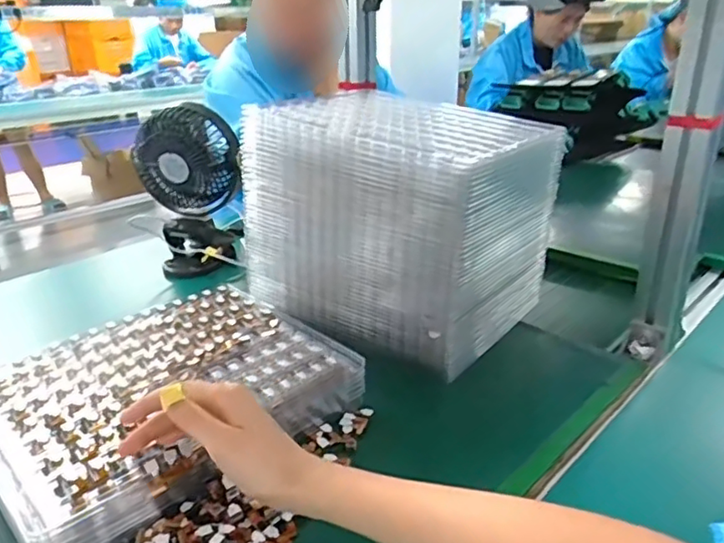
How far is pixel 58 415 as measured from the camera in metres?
0.46

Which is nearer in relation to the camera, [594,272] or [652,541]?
[652,541]

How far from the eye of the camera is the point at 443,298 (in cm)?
57.1

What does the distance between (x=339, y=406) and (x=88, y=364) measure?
0.742 feet

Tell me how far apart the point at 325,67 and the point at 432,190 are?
724 mm

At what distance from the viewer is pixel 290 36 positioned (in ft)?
3.85

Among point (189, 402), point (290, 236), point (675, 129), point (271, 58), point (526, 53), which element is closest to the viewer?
point (189, 402)

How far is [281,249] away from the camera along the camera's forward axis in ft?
2.24

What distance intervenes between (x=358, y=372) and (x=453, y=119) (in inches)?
11.54

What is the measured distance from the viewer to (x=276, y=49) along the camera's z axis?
120.3 centimetres

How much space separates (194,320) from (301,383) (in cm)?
15.3

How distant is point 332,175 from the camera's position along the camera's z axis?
23.69 inches

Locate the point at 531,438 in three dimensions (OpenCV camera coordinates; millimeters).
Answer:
(180, 178, 637)

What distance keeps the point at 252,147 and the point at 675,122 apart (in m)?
0.43

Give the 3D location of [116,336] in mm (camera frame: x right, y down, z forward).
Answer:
(-237, 63, 575)

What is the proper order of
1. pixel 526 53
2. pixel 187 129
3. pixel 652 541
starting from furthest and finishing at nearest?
pixel 526 53
pixel 187 129
pixel 652 541

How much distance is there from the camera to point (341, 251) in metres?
0.63

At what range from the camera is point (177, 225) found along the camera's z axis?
2.890ft

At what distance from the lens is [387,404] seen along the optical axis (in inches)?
21.94

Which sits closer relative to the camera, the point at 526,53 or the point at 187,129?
the point at 187,129

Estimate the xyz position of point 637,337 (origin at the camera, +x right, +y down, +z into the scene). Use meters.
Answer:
(0.300, 0.072, 0.653)

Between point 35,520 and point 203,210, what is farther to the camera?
point 203,210

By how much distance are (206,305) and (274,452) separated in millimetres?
289
